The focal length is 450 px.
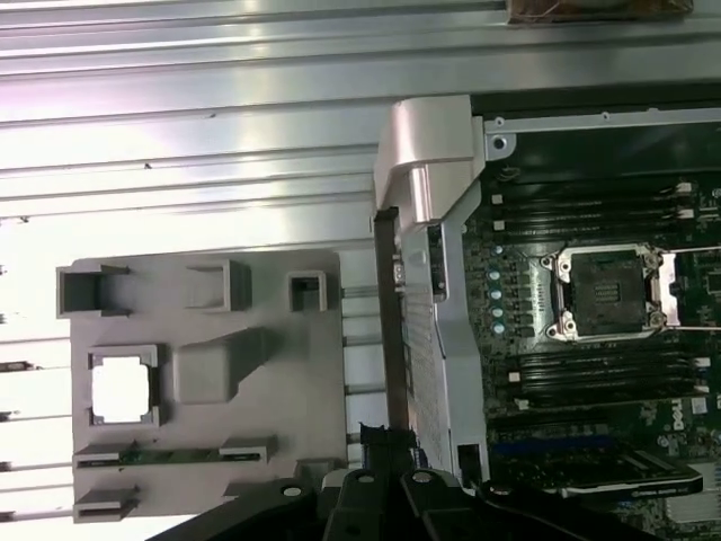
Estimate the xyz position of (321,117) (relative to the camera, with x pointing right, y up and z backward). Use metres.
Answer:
(-0.031, 0.134, -0.375)

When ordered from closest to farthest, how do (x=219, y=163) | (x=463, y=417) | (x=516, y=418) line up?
1. (x=463, y=417)
2. (x=516, y=418)
3. (x=219, y=163)

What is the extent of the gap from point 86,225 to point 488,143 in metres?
0.329

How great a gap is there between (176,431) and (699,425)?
1.377ft

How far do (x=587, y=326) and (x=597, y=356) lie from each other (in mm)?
26

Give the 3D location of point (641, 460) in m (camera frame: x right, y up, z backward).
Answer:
(0.197, -0.128, -0.307)

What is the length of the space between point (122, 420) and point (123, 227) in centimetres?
15.6

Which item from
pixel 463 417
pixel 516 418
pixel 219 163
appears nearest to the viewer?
pixel 463 417

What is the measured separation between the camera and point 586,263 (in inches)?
13.91

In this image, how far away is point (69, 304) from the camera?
12.81 inches

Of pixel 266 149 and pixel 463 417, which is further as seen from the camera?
pixel 266 149

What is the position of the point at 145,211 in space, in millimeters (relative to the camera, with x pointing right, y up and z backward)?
(-177, 55, -369)

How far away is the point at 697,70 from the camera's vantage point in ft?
1.263

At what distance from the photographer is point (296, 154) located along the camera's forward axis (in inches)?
14.70

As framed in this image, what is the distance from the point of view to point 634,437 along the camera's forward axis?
352mm

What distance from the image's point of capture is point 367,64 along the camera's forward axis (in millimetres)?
377

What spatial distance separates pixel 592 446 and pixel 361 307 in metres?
0.206

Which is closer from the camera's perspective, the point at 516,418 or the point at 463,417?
the point at 463,417

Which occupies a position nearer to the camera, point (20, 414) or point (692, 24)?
point (20, 414)

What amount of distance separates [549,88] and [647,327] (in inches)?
8.45

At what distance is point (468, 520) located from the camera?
0.302 feet

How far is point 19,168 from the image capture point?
369 millimetres

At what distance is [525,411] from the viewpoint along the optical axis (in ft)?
1.149
